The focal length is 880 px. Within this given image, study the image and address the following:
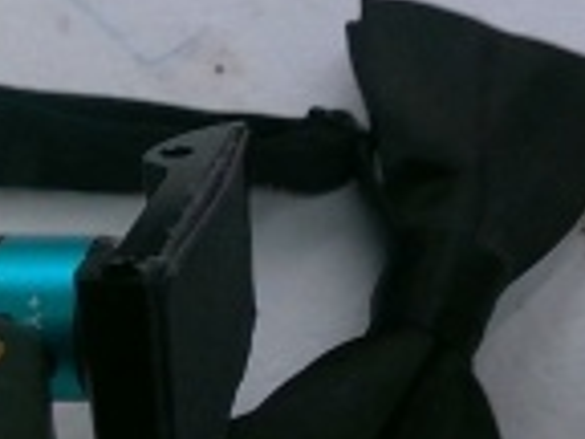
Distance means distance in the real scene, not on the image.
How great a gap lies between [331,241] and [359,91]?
0.095ft

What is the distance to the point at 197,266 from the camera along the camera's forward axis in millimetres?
76

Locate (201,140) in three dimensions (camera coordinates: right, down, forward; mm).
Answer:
(-9, -8, 92)

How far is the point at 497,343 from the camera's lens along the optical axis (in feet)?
0.417

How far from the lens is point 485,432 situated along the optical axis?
0.104 metres

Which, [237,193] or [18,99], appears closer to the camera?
[237,193]

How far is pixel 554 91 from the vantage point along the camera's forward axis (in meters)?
0.135

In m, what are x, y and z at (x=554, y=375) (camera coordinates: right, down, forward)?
(0.037, 0.022, 0.124)

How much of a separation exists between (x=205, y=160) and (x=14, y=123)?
0.223 feet

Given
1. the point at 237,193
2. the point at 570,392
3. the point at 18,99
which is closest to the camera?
the point at 237,193

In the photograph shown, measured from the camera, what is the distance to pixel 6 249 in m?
0.080

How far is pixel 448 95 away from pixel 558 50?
27 millimetres

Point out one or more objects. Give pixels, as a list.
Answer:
- black bow tie (473,193)

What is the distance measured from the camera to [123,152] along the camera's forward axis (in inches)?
5.25

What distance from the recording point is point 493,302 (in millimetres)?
126

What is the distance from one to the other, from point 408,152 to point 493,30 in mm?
31

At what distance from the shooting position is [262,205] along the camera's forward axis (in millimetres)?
140
